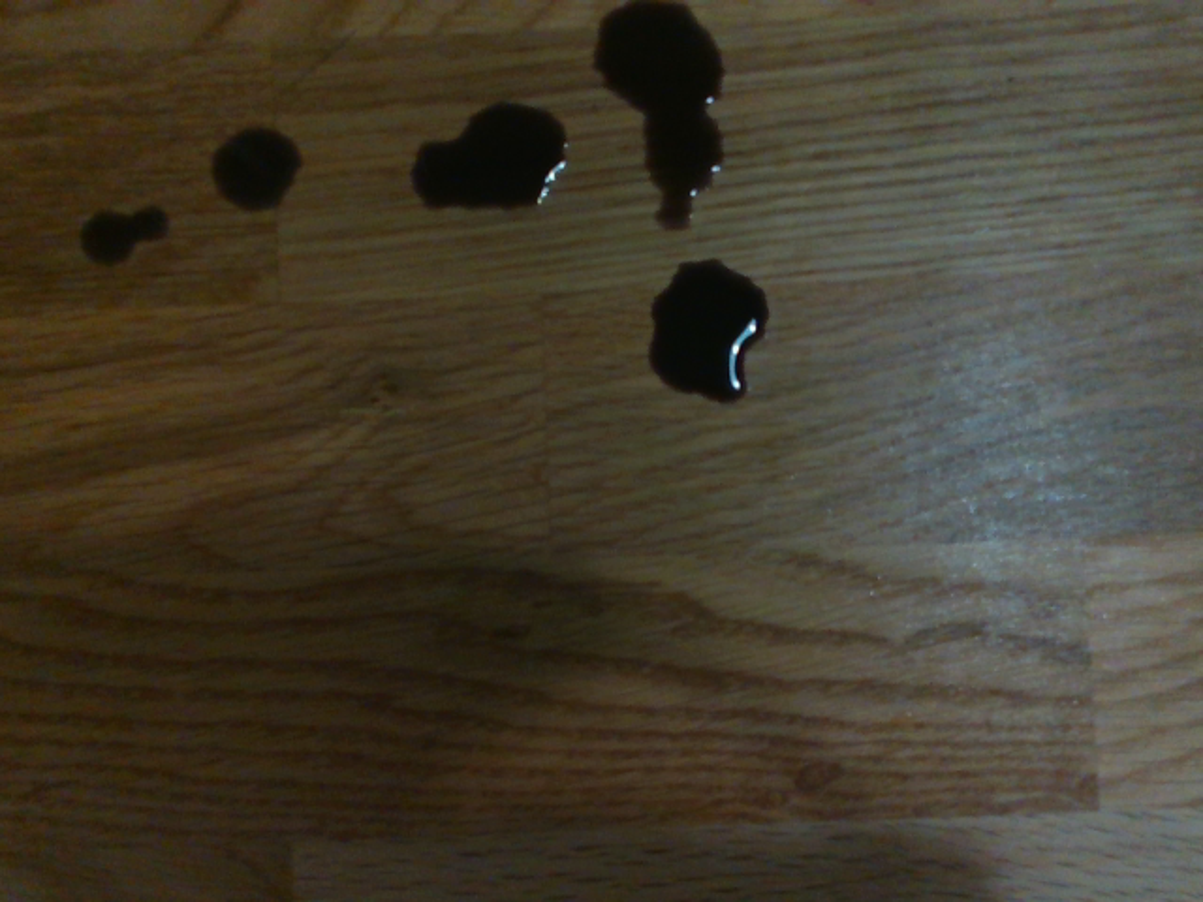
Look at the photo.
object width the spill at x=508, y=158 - 0.020 m
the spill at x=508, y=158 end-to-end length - 0.030 m
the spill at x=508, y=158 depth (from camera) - 0.231 m
